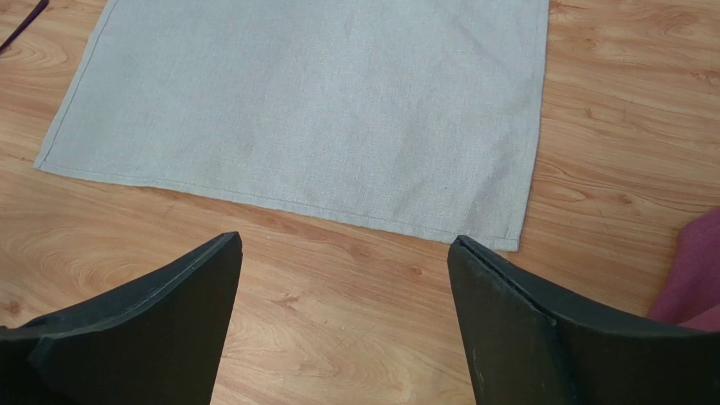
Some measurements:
Question: Say the depth of pixel (196, 109).
Answer: ~422mm

Question: how far pixel (196, 109) from pixel (92, 186)
Answer: ~130mm

Question: Compute the depth of pixel (92, 186) in camera coordinates.
Answer: ~407mm

